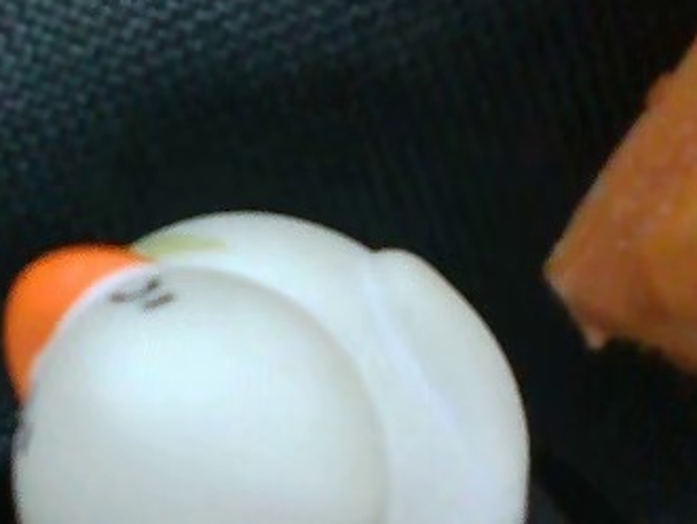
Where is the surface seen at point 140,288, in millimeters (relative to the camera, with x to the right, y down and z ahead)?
(-15, 2, 93)

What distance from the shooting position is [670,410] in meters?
0.13

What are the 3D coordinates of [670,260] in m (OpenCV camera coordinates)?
(0.024, 0.000, 0.100)

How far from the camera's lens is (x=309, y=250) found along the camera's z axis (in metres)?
0.10

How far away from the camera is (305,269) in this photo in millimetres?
98

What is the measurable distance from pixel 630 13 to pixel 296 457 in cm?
5.6

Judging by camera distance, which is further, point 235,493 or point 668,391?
point 668,391

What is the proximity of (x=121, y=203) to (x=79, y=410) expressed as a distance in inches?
1.32

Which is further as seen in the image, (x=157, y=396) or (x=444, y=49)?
(x=444, y=49)

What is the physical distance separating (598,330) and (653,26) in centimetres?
3.1

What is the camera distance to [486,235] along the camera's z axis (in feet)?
0.41

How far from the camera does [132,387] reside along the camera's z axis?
8.7 cm

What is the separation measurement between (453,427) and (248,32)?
41mm

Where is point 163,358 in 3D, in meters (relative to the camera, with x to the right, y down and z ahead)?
(-0.013, 0.007, 0.088)

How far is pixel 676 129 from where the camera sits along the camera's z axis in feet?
0.34

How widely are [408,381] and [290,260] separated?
0.042 feet

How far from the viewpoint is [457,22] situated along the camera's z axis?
0.12 meters

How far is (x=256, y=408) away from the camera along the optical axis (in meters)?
0.09

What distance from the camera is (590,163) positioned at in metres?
0.12

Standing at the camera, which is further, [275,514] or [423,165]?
[423,165]
